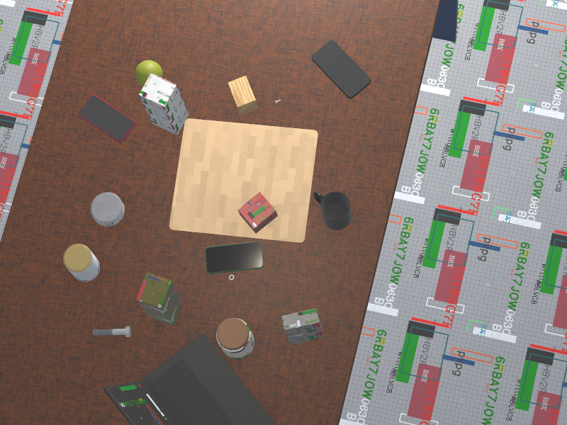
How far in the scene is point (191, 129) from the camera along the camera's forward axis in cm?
423.8

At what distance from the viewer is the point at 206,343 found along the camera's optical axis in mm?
4064

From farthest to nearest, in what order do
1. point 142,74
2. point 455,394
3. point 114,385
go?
point 455,394 > point 142,74 > point 114,385

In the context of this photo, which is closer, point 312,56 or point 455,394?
point 312,56

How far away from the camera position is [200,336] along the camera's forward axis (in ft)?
13.354

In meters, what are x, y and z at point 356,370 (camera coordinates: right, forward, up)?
(0.218, 4.790, -0.470)

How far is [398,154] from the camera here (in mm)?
4171

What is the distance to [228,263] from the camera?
4.121 meters

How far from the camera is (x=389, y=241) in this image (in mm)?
4891

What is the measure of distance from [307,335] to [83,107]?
0.874 metres

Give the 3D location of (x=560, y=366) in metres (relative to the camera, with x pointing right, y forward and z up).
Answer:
(0.816, 4.742, -0.453)

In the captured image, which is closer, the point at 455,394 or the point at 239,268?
the point at 239,268

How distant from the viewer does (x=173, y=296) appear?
397.9 cm

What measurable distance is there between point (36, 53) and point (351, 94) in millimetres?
1365

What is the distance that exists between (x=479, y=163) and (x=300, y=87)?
2.960 ft

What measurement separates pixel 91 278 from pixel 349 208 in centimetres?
68.7

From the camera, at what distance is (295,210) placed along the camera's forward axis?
4.153m
